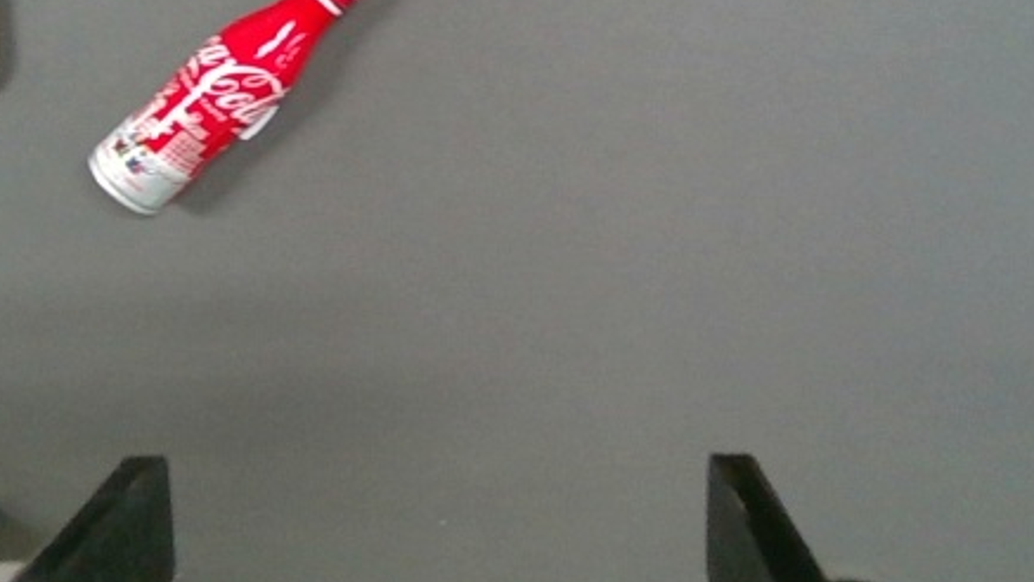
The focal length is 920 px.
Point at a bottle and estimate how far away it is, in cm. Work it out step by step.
Location: (225, 93)
Opposite edges: (200, 51), (267, 121)
Apparent size = √((267 − 200)² + (121 − 51)²) = 97 px
Physical size ≈ 5.5 cm
Depth = focal length × physical size / apparent size = 920 × 5.5 / 97 = 52.2 cm
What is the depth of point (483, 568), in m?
0.602
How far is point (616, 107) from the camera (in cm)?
56.5
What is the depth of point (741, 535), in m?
0.117
